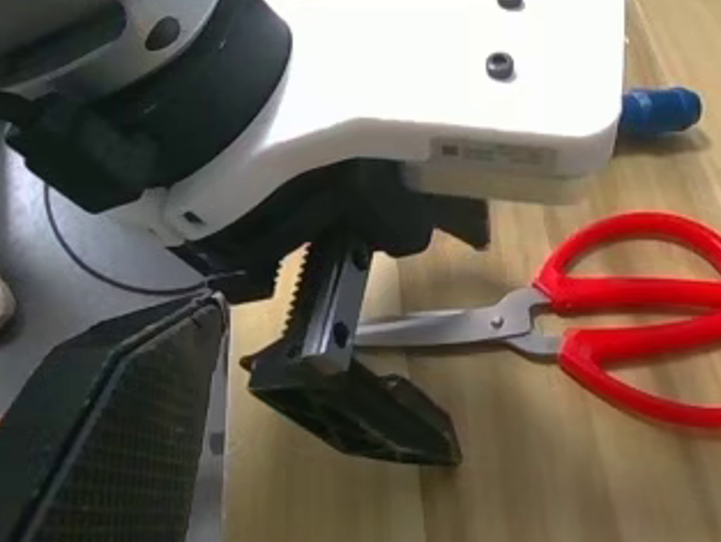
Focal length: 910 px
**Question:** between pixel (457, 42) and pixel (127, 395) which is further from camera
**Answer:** Pixel (457, 42)

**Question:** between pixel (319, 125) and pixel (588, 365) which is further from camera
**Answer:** Pixel (588, 365)

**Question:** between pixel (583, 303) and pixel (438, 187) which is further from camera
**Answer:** Pixel (583, 303)

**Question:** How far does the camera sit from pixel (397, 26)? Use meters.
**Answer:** 0.182 m

